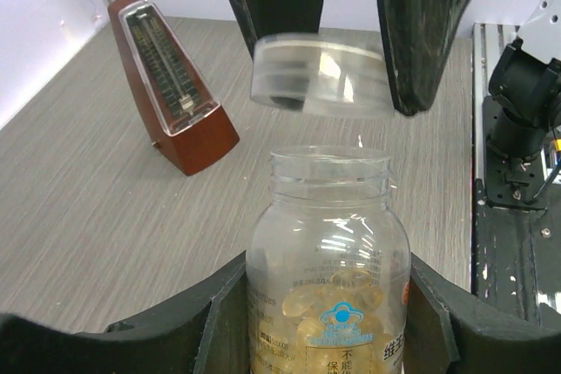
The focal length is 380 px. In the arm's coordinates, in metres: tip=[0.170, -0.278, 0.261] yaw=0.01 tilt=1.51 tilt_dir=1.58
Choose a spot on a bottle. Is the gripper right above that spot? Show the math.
Bottle: pixel (328, 248)
Where the gripper would land: (324, 256)
Offset right in the picture ≈ 0.006 m
Offset up in the picture ≈ -0.025 m, ignoring height (the point only appears above the landing spot because of the viewpoint)
Picture right, in the arm's axes = (cos(yaw), sin(yaw)) = (cos(0.01), sin(0.01)) = (1.000, 0.010)
Picture up, in the arm's axes = (-sin(yaw), cos(yaw)) = (-0.010, 1.000)
Move = offset right × picture right + offset up × picture up = 0.006 × (1.000, 0.010) + (-0.025) × (-0.010, 1.000) = (0.006, -0.025) m
Goal = tip + move = (0.170, -0.278) + (0.006, -0.025) = (0.176, -0.303) m
Distance to move = √(0.006² + (-0.025)²) = 0.026 m
Lined up (within 0.02 m)? 0.026 ≥ 0.02, so no
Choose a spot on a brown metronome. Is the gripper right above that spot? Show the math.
Brown metronome: pixel (190, 128)
Where the gripper would land: (324, 256)
Offset right in the picture ≈ -0.184 m
Offset up in the picture ≈ 0.287 m
Picture right, in the arm's axes = (cos(yaw), sin(yaw)) = (cos(0.01), sin(0.01)) = (1.000, 0.010)
Picture up, in the arm's axes = (-sin(yaw), cos(yaw)) = (-0.010, 1.000)
Move = offset right × picture right + offset up × picture up = -0.184 × (1.000, 0.010) + 0.287 × (-0.010, 1.000) = (-0.187, 0.285) m
Goal = tip + move = (0.170, -0.278) + (-0.187, 0.285) = (-0.017, 0.007) m
Distance to move = √((-0.187)² + 0.285²) = 0.341 m
Lined up (within 0.02 m)? 0.341 ≥ 0.02, so no
